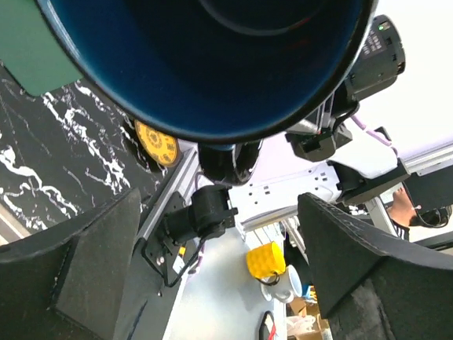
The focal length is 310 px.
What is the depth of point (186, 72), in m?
0.104
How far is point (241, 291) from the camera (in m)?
0.762
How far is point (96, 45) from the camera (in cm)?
8.8
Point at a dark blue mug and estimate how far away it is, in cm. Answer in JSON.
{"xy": [213, 54], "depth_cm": 11.1}
